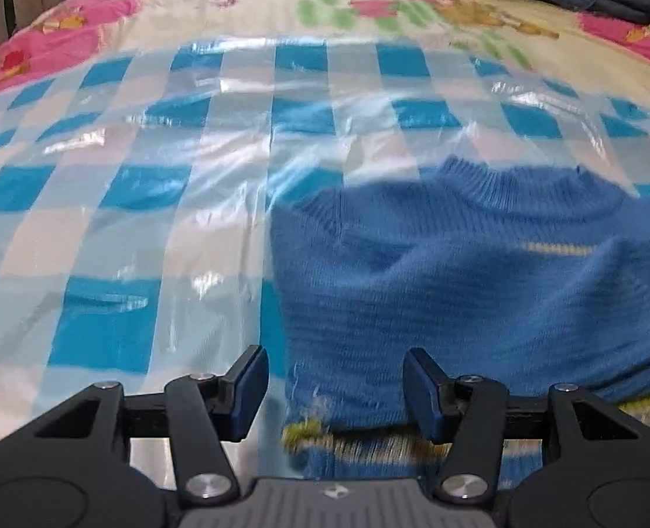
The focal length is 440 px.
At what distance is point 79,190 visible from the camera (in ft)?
0.863

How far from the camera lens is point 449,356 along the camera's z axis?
177 millimetres

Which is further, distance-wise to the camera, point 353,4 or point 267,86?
point 353,4

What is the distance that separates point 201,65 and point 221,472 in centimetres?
43.4

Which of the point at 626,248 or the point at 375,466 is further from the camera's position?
the point at 626,248

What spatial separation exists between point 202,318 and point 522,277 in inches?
6.19

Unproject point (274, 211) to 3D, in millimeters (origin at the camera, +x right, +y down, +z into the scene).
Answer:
(-30, -32, 258)

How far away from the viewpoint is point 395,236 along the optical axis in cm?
24.3

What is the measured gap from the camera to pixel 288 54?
42.7 centimetres

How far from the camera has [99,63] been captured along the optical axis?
429 mm

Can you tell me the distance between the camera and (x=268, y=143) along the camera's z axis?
1.084 ft

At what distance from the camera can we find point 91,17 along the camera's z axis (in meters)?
0.666

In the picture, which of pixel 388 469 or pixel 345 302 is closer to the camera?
pixel 388 469

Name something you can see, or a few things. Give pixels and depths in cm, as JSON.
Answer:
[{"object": "checked plastic sheet", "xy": [98, 212], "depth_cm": 24.9}, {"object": "small blue knit sweater", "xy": [496, 282], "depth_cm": 19.4}]

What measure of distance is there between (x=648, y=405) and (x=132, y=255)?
288mm

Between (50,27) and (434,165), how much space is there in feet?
2.591

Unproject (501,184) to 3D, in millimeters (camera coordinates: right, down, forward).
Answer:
(118, -53, 271)

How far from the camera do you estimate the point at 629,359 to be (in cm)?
17.0
